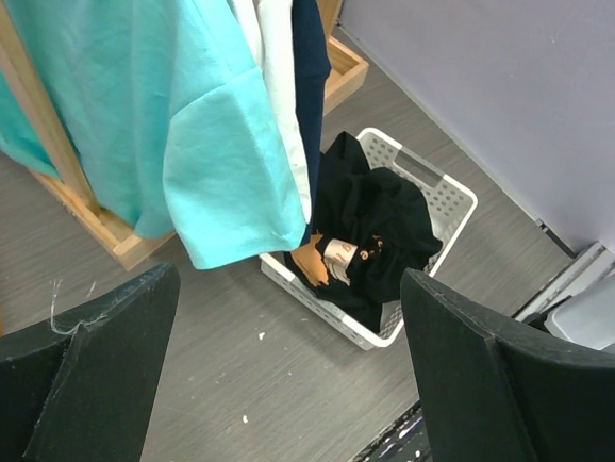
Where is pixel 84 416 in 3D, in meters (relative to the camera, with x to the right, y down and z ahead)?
(-0.045, 0.038, 0.083)

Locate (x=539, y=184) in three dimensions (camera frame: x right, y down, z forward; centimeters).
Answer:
(43.3, -8.6, 78.4)

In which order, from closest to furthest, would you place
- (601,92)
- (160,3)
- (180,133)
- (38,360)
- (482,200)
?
1. (38,360)
2. (160,3)
3. (180,133)
4. (601,92)
5. (482,200)

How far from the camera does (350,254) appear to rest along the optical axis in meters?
0.504

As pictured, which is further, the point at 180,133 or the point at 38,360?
the point at 180,133

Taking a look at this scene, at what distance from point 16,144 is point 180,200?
0.348m

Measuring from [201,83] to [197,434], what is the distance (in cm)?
42.8

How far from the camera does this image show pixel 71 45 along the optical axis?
326mm

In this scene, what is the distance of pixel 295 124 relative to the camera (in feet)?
1.081

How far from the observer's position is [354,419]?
1.777ft

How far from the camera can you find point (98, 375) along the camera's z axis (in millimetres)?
88

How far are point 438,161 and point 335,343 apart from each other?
1.311ft

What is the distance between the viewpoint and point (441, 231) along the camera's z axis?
0.692 meters

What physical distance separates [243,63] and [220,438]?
441 mm

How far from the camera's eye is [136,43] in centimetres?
27.2

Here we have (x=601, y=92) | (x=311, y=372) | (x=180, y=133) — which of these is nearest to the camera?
(x=180, y=133)

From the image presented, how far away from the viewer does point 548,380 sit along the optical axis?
0.066m

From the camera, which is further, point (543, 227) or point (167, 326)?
point (543, 227)

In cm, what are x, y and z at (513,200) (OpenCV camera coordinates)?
(37.3, -5.5, 76.2)

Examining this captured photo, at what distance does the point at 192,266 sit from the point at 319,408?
0.262 m

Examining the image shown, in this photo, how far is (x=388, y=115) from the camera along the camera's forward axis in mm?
809

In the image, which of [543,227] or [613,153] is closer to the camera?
[613,153]

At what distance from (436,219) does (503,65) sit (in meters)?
0.298
